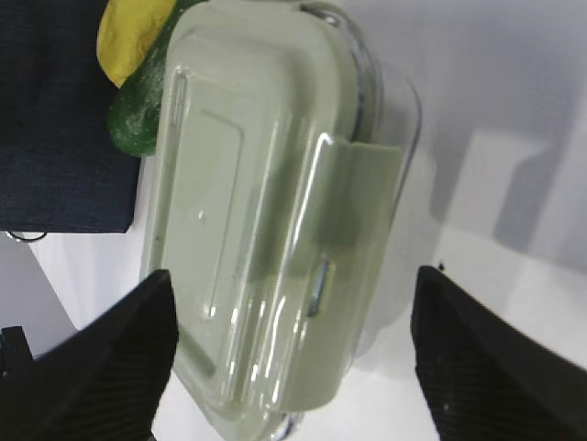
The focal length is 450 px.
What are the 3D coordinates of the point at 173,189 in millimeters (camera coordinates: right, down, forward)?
(-48, -6, 177)

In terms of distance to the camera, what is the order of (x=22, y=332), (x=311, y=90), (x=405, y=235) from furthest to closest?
(x=22, y=332) → (x=405, y=235) → (x=311, y=90)

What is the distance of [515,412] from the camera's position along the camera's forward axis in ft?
0.228

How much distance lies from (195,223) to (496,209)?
0.101 meters

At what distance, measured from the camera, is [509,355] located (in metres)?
0.078

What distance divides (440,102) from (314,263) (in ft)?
0.242

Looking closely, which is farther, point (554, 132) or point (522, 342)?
point (554, 132)

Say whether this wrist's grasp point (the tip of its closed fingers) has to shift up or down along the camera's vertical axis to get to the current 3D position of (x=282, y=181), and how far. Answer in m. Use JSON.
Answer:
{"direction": "up", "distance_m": 0.032}

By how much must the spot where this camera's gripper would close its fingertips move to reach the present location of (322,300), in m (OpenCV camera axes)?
(0.009, 0.002, 0.007)

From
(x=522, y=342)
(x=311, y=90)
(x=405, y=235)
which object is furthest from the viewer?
(x=405, y=235)

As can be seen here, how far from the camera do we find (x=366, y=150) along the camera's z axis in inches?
4.52

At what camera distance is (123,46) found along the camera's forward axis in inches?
10.40

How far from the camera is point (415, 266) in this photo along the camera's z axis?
0.163m

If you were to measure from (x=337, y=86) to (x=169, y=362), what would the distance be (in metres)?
0.081

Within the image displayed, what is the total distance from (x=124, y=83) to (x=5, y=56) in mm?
72

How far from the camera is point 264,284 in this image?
13.3cm

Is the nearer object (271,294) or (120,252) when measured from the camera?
(271,294)

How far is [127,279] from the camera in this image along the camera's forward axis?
0.385 m

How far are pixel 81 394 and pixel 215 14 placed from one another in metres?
0.127

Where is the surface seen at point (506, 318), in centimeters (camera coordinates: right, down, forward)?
(6.4, 3.5, 13.8)

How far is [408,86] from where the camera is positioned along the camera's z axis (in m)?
0.164

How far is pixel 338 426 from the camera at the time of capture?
19.5cm

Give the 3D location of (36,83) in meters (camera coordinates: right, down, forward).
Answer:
(-0.162, -0.075, 0.283)

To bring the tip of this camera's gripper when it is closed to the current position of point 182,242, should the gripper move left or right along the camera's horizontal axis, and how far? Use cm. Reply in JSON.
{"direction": "left", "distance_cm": 4.2}

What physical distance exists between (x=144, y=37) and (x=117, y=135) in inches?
2.41

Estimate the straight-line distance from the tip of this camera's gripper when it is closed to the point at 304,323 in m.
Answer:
0.013

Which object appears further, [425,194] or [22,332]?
[22,332]
